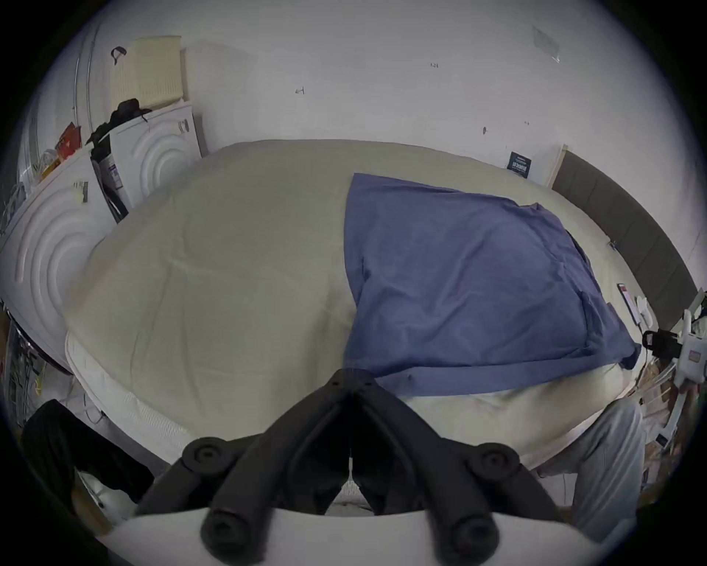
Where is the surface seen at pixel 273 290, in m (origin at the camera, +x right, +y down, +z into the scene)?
(-0.096, 0.008, 0.237)

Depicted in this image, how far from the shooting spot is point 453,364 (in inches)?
7.43

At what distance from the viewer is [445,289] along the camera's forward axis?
24.5 centimetres

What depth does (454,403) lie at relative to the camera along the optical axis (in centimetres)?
16.7

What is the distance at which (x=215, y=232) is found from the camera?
309 mm

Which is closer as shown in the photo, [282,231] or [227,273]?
[227,273]

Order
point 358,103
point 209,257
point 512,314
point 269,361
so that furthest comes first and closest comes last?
point 358,103
point 209,257
point 512,314
point 269,361

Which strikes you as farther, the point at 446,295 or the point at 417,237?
the point at 417,237

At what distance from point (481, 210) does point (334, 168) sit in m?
0.387

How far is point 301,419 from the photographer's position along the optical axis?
0.064 meters

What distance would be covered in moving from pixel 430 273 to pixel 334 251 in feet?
0.433

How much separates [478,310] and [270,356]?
244 mm

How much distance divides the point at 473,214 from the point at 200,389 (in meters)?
0.518

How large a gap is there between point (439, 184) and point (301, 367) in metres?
0.533

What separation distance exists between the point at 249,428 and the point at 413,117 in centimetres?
122.7

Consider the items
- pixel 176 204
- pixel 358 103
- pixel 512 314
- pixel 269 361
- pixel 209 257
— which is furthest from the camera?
pixel 358 103

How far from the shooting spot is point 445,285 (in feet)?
0.814

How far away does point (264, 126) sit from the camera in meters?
0.844

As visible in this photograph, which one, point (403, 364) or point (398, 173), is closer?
point (403, 364)

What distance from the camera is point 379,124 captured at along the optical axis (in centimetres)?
84.5

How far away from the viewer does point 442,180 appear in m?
0.513

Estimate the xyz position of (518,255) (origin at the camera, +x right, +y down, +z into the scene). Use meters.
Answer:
(0.305, -0.053, 0.307)

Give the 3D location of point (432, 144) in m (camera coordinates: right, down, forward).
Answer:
(0.413, -0.735, 0.893)
